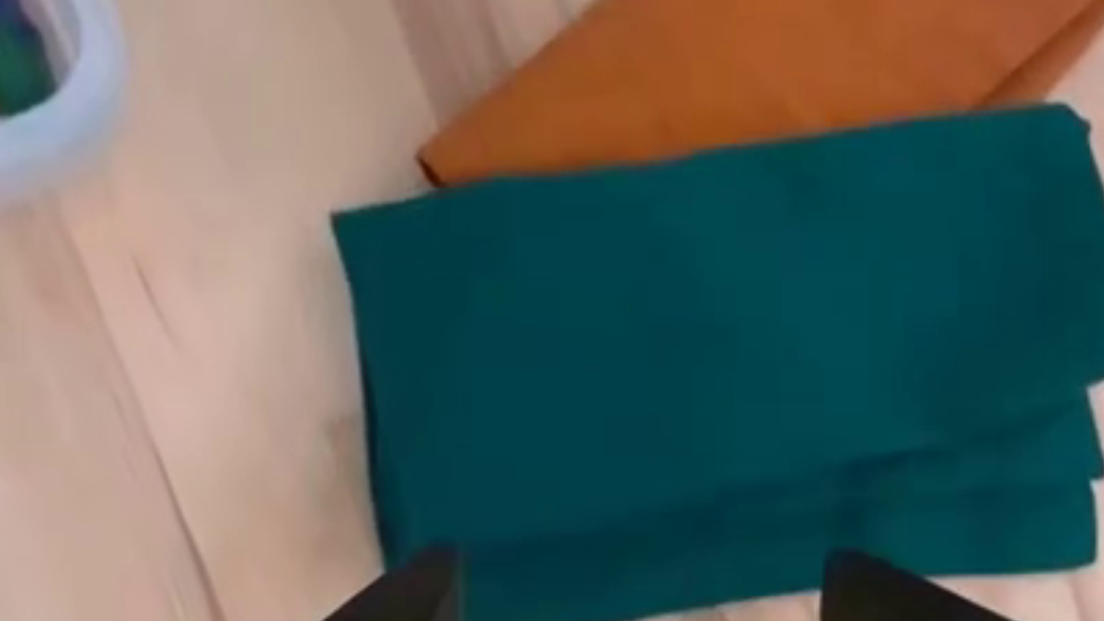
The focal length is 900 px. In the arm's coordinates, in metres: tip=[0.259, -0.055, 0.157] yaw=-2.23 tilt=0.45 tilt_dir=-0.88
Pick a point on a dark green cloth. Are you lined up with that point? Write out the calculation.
Dark green cloth: pixel (741, 368)
Spot straight below the gripper: (536, 543)
Offset right in the image ≈ 0.060 m
Offset up in the image ≈ 0.052 m
Image right, in the arm's axes = (cos(yaw), sin(yaw)) = (cos(-2.23), sin(-2.23)) = (-0.612, -0.790)
Image up, in the arm's axes = (-sin(yaw), cos(yaw)) = (0.790, -0.612)
Move = offset right × image right + offset up × image up = 0.060 × (-0.612, -0.790) + 0.052 × (0.790, -0.612) = (0.004, -0.079) m
New position = tip + move = (0.259, -0.055) + (0.004, -0.079) = (0.263, -0.134) m
Length of the move = √(0.004² + (-0.079)²) = 0.079 m
Lined up (within 0.02 m)? 0.079 ≥ 0.02, so no
